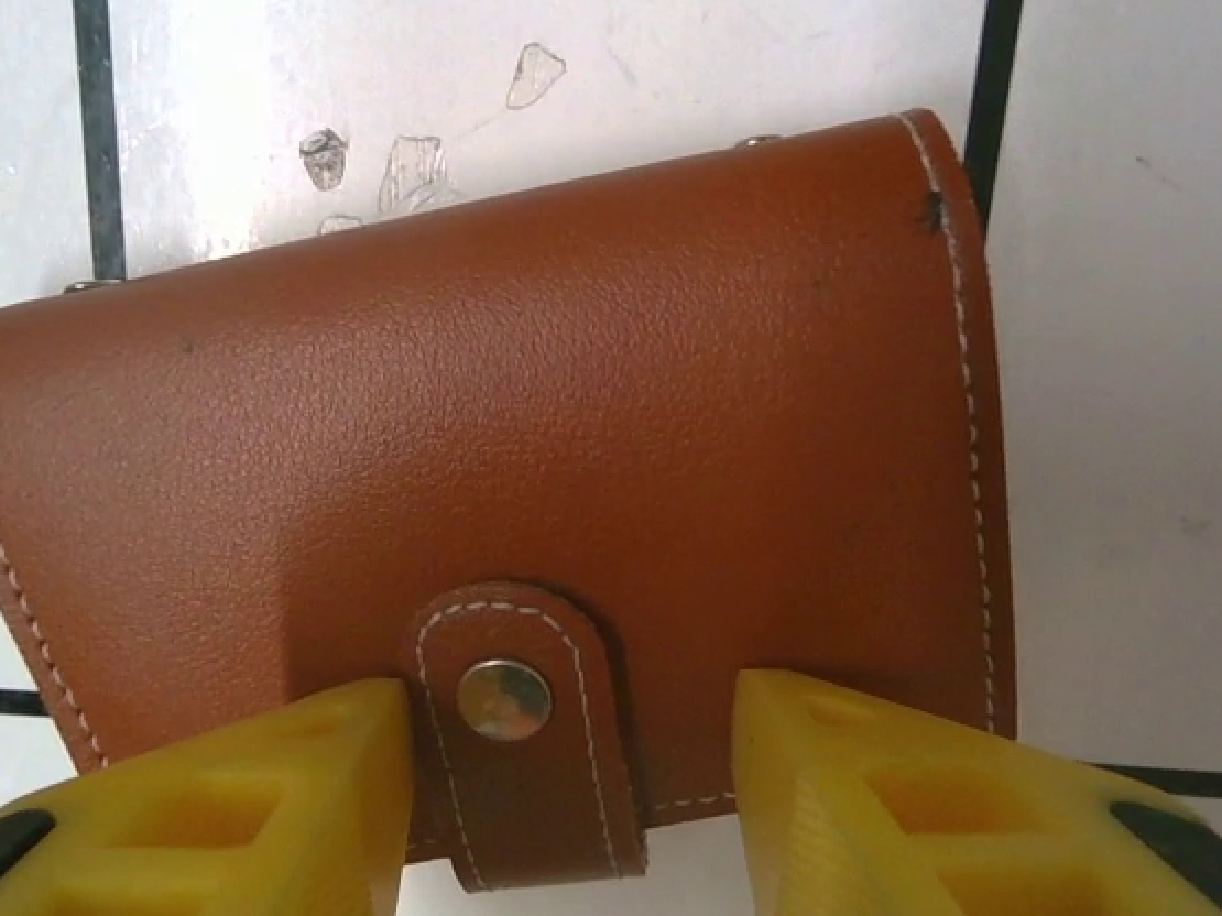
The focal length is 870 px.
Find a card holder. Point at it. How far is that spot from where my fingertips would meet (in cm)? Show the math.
Where the fingertips would meet: at (569, 717), depth ≈ 9.3 cm
Card holder: at (487, 456), depth ≈ 8.4 cm
Ahead = object depth − fingertip depth = 8.4 − 9.3 = -0.9 cm
Right of the fingertips ≈ -0.8 cm
Down from the fingertips ≈ -2.9 cm
Straight-line distance = √(ahead² + right² + down²) = √((-0.9)² + (-0.8)² + (-2.9)²) = 3.1 cm
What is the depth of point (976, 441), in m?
0.082
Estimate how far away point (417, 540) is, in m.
0.087
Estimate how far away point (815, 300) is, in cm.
7.9
